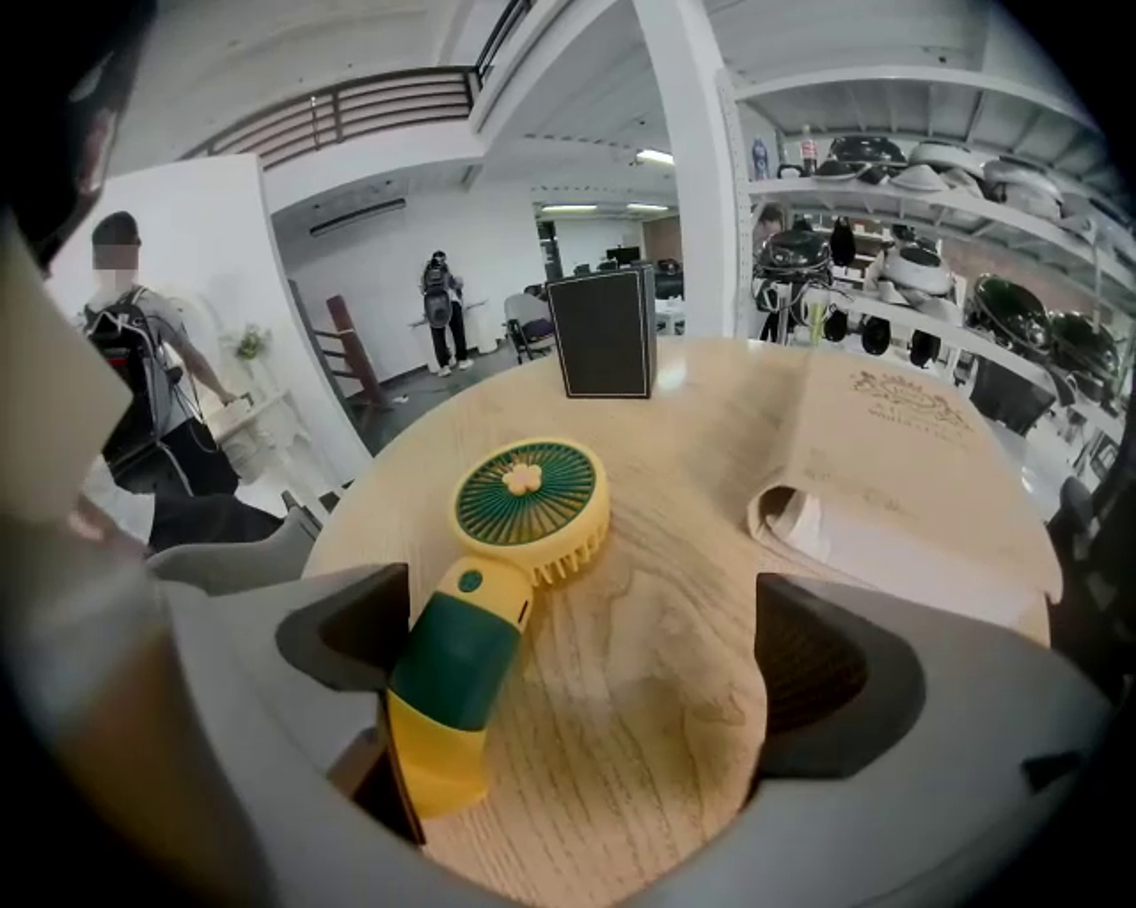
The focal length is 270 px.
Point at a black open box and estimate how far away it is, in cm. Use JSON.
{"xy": [600, 334], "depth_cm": 22.9}
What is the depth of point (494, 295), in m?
3.667
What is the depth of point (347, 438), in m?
1.342
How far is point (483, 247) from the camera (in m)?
3.260
